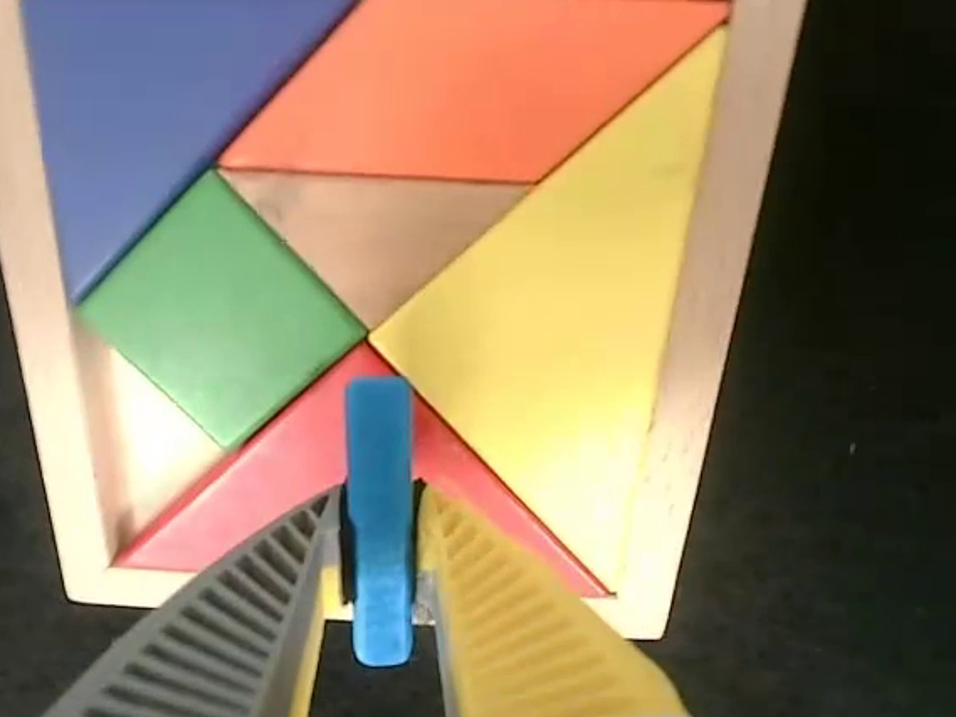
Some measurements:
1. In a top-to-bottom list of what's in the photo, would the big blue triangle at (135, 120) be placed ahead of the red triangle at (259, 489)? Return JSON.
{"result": "yes"}
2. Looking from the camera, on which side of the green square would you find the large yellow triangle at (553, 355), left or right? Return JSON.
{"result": "right"}
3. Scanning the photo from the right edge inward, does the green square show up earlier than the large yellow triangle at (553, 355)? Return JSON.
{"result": "no"}
